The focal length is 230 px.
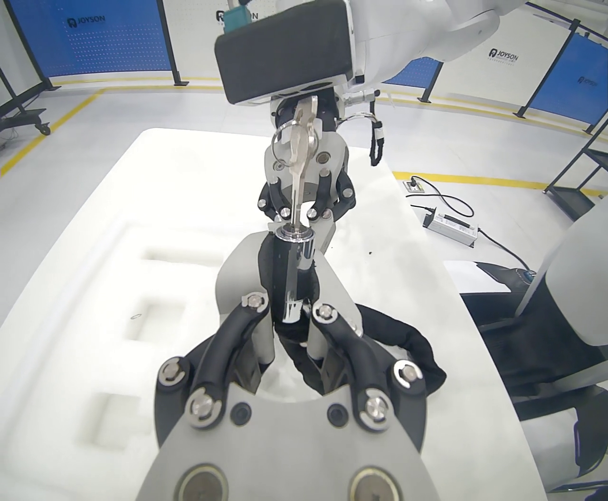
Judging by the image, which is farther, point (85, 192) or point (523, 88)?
point (523, 88)

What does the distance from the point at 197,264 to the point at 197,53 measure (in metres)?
3.163

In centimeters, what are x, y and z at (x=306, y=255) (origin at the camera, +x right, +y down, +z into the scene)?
(0.7, 0.0, 10.5)

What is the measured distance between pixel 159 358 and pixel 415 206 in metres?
1.576

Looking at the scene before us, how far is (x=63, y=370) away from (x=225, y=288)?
0.225 m

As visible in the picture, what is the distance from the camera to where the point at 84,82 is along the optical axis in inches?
94.39

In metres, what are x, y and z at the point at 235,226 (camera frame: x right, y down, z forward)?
(-0.077, -0.040, 0.317)

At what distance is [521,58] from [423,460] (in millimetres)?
4421

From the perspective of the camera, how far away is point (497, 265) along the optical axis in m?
0.711

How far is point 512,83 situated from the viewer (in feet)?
8.774

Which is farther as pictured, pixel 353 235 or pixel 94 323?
pixel 353 235

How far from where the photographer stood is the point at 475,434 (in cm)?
22.2

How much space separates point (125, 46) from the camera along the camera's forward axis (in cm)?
216.3

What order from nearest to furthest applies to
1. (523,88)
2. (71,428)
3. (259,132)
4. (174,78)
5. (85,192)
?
(71,428), (85,192), (259,132), (174,78), (523,88)

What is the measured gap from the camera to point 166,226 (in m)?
0.306

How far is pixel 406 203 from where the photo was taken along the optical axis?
468 millimetres

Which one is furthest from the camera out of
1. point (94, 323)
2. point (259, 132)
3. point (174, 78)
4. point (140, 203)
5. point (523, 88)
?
point (523, 88)

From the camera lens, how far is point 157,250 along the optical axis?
0.289 m

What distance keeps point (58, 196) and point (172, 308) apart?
1.629m

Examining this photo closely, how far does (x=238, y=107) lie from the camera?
2.166 m

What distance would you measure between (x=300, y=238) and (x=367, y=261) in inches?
11.07

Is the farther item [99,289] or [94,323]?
[99,289]

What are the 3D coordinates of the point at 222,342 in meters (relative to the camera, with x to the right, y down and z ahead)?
(-0.023, 0.029, 0.075)
